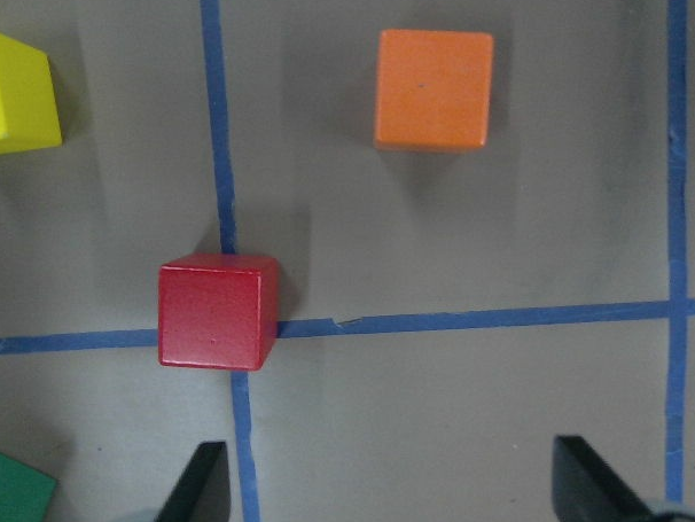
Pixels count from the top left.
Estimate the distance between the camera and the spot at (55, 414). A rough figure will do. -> About 310 mm.
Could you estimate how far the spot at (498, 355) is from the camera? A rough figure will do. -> Its depth is about 299 mm.
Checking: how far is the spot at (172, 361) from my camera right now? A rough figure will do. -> 253 mm.
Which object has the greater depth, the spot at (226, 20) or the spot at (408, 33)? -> the spot at (226, 20)
